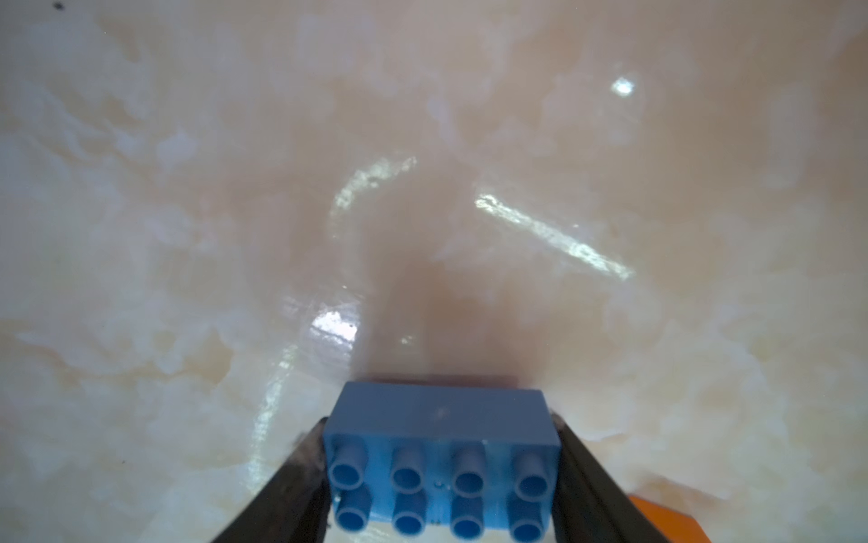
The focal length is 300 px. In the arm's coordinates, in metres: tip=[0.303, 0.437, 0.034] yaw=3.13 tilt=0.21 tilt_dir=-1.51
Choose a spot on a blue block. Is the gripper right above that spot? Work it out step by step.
Blue block: at (438, 455)
Going straight down, the gripper lands at: (433, 441)
Offset right in the picture ≈ 0.002 m
Offset up in the picture ≈ 0.007 m, ignoring height (the point only appears below the landing spot because of the viewpoint)
Picture right, in the arm's axes = (cos(yaw), sin(yaw)) = (cos(3.13), sin(3.13)) = (-1.000, 0.012)
Picture up, in the arm's axes = (-sin(yaw), cos(yaw)) = (-0.012, -1.000)
Move = offset right * picture right + offset up * picture up = 0.002 * (-1.000, 0.012) + 0.007 * (-0.012, -1.000) = (-0.002, -0.007) m
Target = tip + move = (0.303, 0.437) + (-0.002, -0.007) = (0.301, 0.430) m
Length of the move = sqrt((-0.002)^2 + (-0.007)^2) = 0.007 m
Lined up (within 0.02 m)? 0.007 < 0.02, so yes
